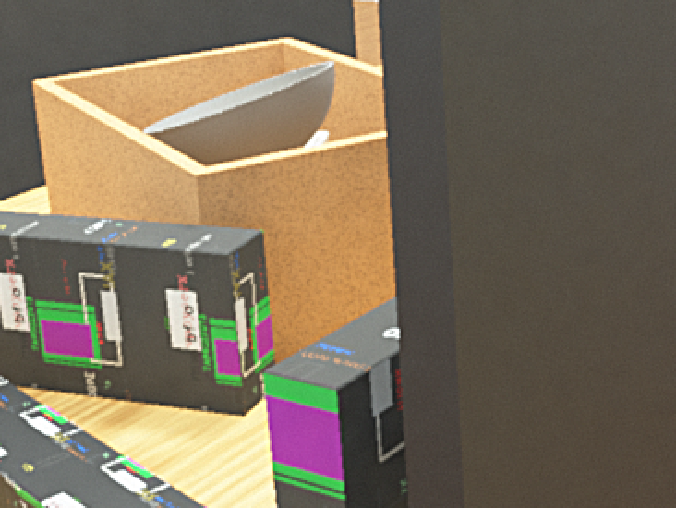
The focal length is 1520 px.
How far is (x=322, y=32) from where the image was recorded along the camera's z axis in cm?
203.7

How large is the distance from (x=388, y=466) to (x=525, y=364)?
20.7 centimetres

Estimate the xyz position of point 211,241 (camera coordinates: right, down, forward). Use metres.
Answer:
(-0.066, -0.007, 0.796)

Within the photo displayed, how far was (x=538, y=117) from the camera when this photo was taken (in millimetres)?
445

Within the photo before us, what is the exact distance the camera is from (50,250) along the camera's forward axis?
32.34 inches

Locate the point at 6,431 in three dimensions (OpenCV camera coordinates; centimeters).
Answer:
(-15.7, 8.4, 72.4)

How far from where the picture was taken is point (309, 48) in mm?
1109

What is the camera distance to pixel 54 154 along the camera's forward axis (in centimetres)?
105.7

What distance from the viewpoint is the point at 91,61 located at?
1712 millimetres

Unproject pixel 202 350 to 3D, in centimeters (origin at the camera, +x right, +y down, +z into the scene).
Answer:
(-7.1, 5.0, 80.2)

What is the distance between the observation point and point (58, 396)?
849mm

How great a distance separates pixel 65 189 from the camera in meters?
1.050

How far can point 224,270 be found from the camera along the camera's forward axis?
0.779 meters
